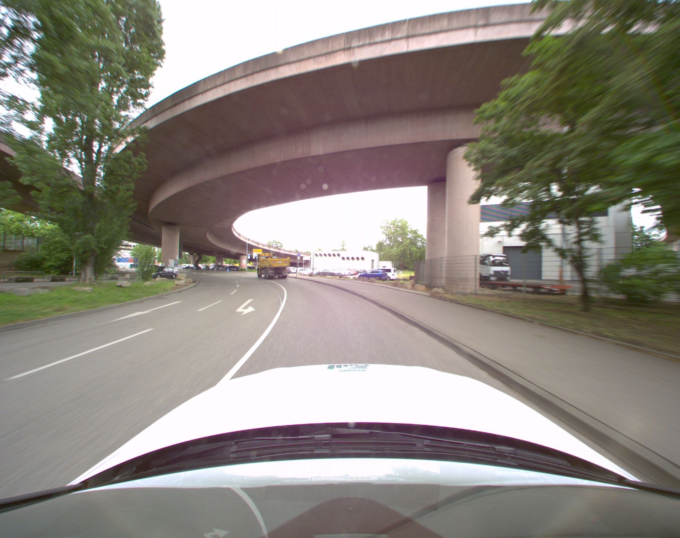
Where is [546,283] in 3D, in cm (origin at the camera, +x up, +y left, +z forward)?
(-77, -977, 1229)

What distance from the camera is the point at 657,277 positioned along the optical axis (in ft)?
30.1

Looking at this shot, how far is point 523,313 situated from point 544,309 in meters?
1.45

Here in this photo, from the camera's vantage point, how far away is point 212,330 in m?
6.38

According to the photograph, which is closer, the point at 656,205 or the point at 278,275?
the point at 656,205

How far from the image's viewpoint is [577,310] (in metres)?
7.82

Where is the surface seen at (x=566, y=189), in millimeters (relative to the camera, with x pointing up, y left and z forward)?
(2338, -6701, 7682)

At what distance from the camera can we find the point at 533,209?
10117 millimetres

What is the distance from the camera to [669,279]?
8.44 metres

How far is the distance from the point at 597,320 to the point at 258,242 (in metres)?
70.6

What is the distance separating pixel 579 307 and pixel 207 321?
11.3 m

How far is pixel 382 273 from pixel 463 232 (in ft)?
67.8

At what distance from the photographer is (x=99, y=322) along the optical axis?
7616 millimetres

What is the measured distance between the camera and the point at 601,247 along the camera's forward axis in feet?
29.1

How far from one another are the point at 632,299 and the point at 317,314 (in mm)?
10857

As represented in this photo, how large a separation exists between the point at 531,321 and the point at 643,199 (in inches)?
134

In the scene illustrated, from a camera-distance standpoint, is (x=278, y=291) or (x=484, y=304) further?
(x=278, y=291)

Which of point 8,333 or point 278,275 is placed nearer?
point 8,333

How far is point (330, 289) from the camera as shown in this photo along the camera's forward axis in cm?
1736

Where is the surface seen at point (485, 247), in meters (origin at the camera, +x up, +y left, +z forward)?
(3.11, -22.13, 40.11)

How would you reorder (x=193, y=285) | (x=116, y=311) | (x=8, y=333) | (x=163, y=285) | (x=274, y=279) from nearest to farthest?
(x=8, y=333)
(x=116, y=311)
(x=163, y=285)
(x=193, y=285)
(x=274, y=279)

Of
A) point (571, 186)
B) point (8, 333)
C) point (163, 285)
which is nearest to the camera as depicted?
point (8, 333)

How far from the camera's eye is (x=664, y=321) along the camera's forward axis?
6.11 meters
